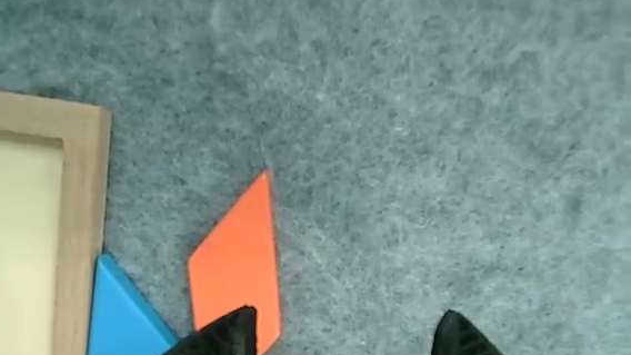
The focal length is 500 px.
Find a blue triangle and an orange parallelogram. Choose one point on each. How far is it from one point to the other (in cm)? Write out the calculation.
Blue triangle: at (121, 322), depth ≈ 15.0 cm
Orange parallelogram: at (238, 266), depth ≈ 14.7 cm
Difference across the image ≈ 3.9 cm
Depth difference = 15.0 - 14.7 = 0.3 cm
Total distance = √(difference across the image² + depth difference²) = √(3.9² + 0.3²) = 3.9 cm
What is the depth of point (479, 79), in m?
0.145
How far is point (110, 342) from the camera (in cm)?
15.1
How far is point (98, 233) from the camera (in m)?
0.149
